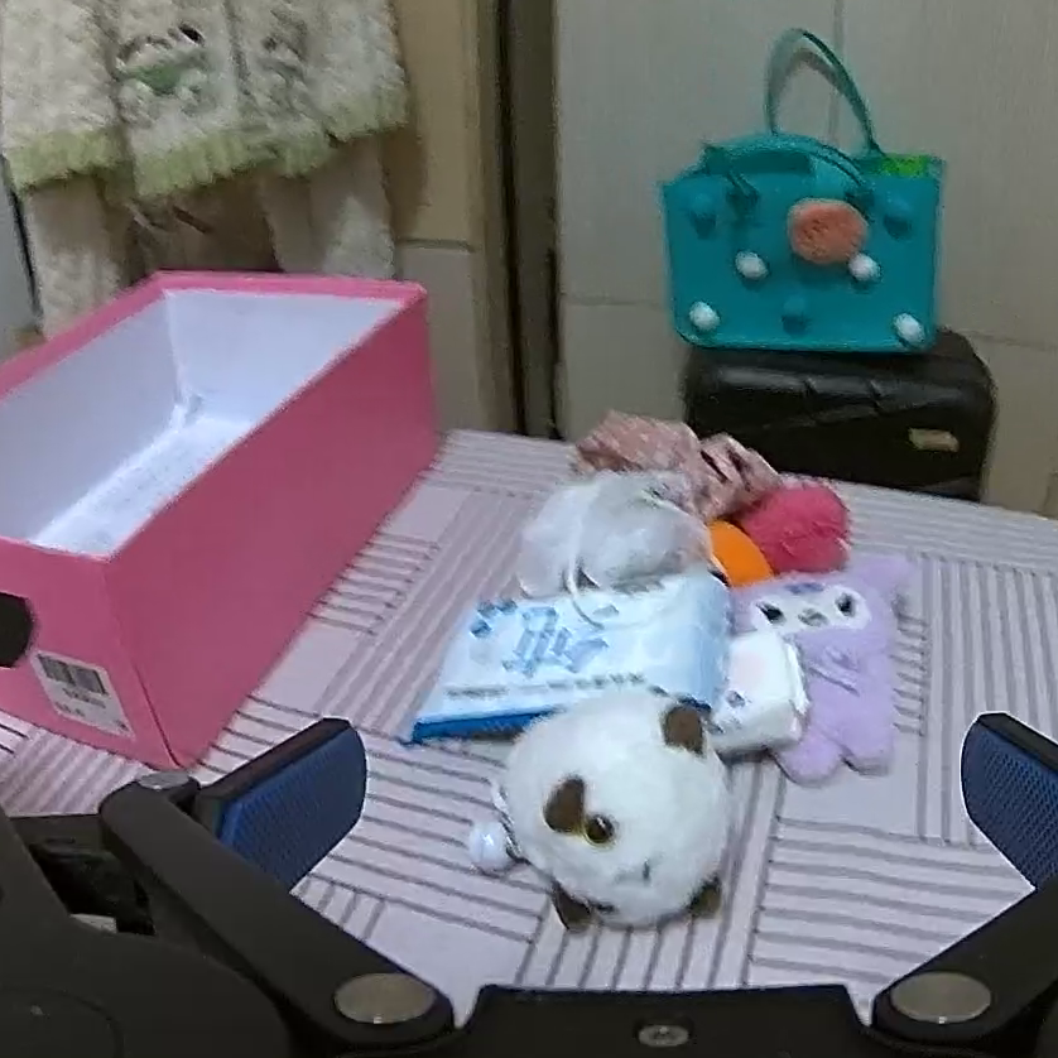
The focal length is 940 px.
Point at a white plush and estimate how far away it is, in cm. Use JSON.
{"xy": [616, 799], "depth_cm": 25.8}
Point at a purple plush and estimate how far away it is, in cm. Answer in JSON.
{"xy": [835, 623], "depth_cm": 37.6}
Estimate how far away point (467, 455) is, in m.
0.56
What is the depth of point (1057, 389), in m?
1.15
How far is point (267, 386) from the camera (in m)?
0.56
